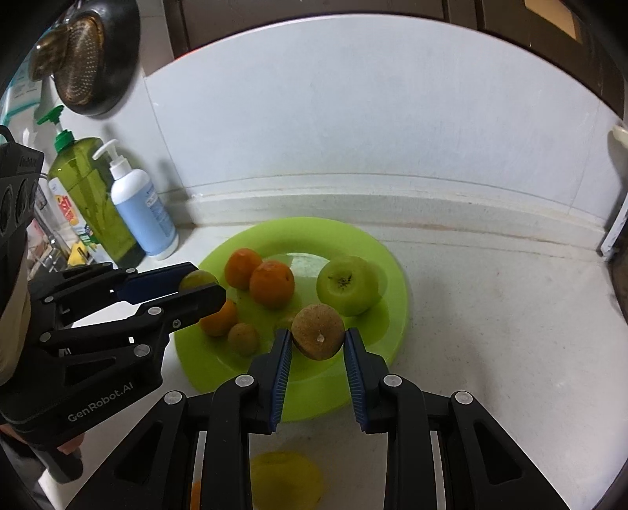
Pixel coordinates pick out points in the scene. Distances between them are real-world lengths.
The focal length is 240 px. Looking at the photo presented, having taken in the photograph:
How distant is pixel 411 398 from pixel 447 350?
0.141 meters

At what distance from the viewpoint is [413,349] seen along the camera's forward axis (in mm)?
184

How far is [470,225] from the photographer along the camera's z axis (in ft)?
0.859

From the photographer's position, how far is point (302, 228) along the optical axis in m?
0.275

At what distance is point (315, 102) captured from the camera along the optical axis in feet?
0.670

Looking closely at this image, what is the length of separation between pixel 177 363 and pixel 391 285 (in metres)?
0.218

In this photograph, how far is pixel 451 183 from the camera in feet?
0.795

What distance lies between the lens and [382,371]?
0.084 metres

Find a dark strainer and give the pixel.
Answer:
[88, 59]

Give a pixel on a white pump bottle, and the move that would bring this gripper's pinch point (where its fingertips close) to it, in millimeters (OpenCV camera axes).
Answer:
[141,212], offset (-222, -109, 111)

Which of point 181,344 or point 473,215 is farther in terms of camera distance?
point 473,215

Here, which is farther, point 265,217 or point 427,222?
point 265,217

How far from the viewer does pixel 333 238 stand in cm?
26.0

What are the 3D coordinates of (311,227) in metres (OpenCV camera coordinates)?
(-0.006, -0.048, 0.273)

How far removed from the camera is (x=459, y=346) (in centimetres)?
17.8

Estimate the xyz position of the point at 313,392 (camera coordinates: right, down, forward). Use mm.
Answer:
(-3, 88, 159)

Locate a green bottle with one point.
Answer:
(88, 195)

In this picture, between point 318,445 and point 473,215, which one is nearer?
point 318,445

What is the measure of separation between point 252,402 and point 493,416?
0.621 ft

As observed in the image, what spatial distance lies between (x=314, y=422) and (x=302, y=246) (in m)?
0.180
